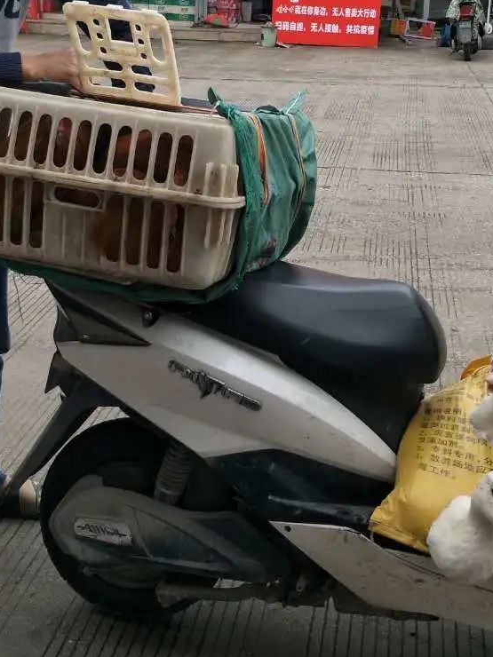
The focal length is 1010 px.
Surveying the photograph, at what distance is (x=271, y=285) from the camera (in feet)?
7.19

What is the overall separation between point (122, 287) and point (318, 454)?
54 cm

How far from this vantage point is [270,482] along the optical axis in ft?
7.21

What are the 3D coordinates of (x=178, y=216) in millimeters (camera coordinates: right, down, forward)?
(-128, -213, 1903)

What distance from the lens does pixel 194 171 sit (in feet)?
5.96

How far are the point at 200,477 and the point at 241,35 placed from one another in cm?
1345

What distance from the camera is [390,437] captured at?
7.25 ft

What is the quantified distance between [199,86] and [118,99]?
28.0ft

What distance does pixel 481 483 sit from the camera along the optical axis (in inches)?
76.7

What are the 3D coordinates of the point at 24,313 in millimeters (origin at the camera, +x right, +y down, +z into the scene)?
(-983, -67, 4488)

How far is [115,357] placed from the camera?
7.25 feet

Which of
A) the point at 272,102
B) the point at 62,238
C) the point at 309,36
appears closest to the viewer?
the point at 62,238

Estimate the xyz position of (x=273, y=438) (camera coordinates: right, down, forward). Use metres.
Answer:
(0.06, 0.23, 2.16)

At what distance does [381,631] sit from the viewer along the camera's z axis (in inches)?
102

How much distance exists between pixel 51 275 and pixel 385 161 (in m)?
5.27

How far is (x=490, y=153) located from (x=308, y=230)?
252 centimetres

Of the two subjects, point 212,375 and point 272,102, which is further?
point 272,102

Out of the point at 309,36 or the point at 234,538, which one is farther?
the point at 309,36

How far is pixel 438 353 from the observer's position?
220cm

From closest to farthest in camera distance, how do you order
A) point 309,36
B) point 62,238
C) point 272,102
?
point 62,238, point 272,102, point 309,36

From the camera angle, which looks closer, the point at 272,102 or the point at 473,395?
the point at 473,395

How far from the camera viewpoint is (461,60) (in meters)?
13.5

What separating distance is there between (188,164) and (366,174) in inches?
195
